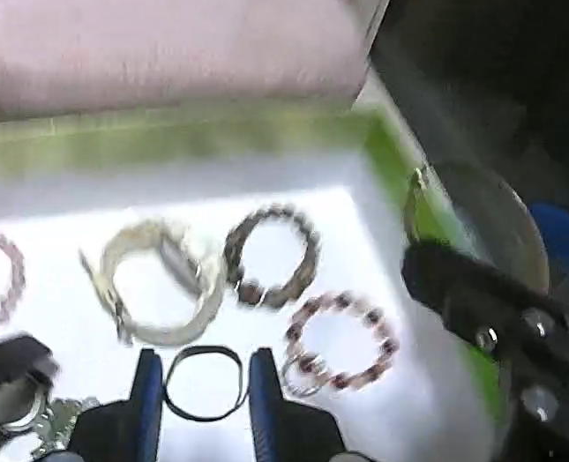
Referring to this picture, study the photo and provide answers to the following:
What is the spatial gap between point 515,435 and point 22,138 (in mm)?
239

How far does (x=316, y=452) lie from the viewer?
8.4cm

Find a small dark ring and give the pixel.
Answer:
[198,411]

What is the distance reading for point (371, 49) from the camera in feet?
4.225

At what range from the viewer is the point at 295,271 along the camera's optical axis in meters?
0.300

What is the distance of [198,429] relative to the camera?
0.779ft

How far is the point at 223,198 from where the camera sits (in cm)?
30.8

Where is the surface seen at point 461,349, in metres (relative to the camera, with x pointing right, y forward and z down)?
(0.092, 0.264, 0.060)

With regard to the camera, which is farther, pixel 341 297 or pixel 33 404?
pixel 341 297

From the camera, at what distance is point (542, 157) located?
0.864 metres

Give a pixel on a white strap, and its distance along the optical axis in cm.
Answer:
[158,289], 27.4 cm

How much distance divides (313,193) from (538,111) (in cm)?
70.7

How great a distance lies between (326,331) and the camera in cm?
28.5

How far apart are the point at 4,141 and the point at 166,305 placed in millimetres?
116

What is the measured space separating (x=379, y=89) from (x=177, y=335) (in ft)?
3.656

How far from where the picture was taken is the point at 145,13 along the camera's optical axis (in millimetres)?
302

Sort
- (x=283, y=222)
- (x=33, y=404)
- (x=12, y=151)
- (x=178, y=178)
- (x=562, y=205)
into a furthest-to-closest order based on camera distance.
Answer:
(x=562, y=205), (x=283, y=222), (x=178, y=178), (x=12, y=151), (x=33, y=404)

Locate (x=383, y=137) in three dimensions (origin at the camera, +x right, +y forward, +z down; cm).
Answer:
(5.8, 30.9, -5.3)
